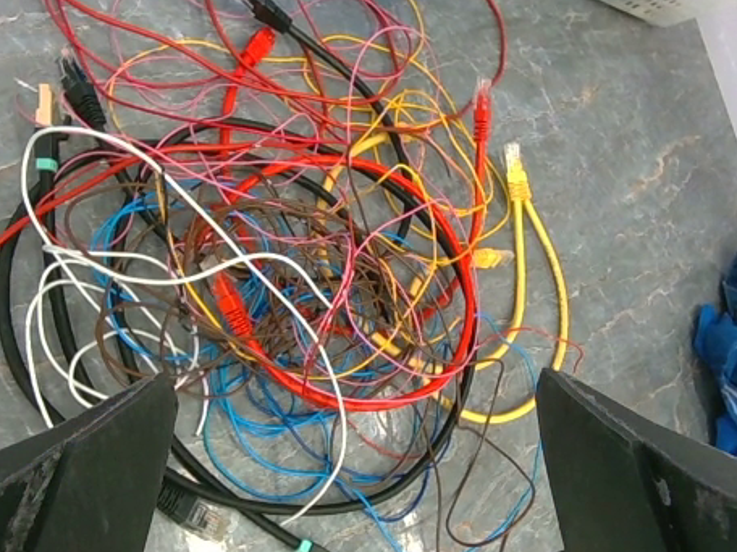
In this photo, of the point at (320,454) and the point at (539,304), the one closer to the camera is the point at (320,454).
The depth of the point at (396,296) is thirty-seven centimetres.
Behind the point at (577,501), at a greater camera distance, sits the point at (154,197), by twenty-one centimetres.
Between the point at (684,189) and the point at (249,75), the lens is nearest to the point at (249,75).
